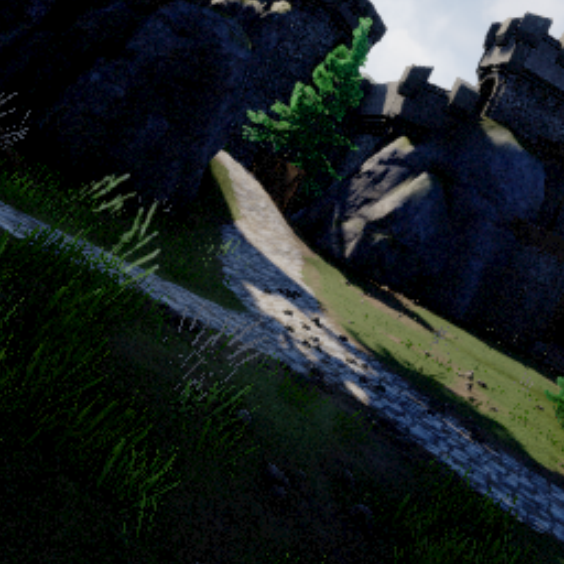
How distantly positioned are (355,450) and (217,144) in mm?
14814

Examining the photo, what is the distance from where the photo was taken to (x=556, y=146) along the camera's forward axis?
38.3m

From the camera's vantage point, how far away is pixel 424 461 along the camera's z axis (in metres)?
11.3

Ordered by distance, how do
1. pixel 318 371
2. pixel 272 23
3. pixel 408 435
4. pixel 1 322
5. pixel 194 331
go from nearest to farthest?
pixel 1 322 → pixel 194 331 → pixel 408 435 → pixel 318 371 → pixel 272 23

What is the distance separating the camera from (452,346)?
2551 cm

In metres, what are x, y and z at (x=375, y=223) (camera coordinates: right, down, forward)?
(4.57, -2.85, 34.79)

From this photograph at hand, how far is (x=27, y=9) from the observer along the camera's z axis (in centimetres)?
1857

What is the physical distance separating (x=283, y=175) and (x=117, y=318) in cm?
2706

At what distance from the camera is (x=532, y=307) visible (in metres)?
35.0

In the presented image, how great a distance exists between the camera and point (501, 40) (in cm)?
4003

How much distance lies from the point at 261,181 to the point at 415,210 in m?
7.85

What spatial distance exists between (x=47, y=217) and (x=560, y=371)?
1009 inches

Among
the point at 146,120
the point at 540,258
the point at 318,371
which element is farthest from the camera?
the point at 540,258

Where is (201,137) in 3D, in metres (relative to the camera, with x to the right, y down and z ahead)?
(-2.43, -4.51, 22.46)

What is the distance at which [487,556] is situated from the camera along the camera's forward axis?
897 cm

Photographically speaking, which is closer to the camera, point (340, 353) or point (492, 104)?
point (340, 353)

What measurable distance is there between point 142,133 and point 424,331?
39.3 ft

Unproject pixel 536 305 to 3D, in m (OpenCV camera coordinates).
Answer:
(12.72, 1.29, 34.89)

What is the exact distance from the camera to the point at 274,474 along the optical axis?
7823mm

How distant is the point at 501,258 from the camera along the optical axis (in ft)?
115

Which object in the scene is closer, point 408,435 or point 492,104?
point 408,435

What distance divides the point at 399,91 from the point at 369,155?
421cm

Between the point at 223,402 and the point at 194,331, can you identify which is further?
the point at 194,331
